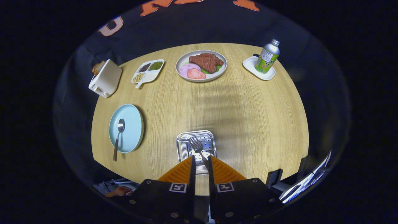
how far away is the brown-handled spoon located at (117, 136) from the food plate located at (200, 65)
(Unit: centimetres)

About 47 centimetres.

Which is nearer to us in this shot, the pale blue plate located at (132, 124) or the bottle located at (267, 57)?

The bottle.

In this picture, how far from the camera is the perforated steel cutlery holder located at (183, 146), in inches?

About 11 inches.

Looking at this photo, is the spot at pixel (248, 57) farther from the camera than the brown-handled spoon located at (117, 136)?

Yes.

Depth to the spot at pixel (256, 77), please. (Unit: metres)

About 0.33 metres.

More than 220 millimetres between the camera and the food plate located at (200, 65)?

Yes.

